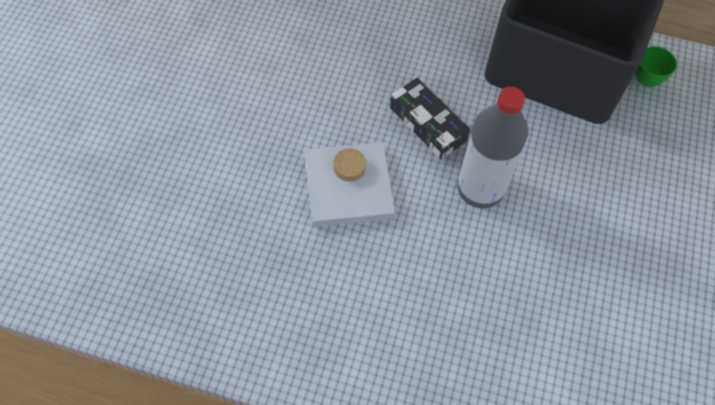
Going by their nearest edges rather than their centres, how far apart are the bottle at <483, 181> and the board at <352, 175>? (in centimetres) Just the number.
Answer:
9.5
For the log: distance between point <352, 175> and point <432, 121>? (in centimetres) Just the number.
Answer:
14.2
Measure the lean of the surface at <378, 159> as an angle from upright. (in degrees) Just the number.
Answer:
90
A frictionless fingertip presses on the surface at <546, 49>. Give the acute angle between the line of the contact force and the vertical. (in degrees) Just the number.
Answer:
90
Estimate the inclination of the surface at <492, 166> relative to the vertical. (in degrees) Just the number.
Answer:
0
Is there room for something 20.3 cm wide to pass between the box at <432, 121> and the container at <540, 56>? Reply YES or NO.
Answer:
NO
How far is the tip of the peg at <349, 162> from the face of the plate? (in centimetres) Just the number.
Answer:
1.4
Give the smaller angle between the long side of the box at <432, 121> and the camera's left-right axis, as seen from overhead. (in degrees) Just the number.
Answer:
51
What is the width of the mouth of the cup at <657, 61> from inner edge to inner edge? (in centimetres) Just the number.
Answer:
5.3
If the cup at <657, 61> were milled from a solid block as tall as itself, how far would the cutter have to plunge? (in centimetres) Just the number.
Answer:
3.3
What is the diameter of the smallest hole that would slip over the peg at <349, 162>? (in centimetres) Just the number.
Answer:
4.5
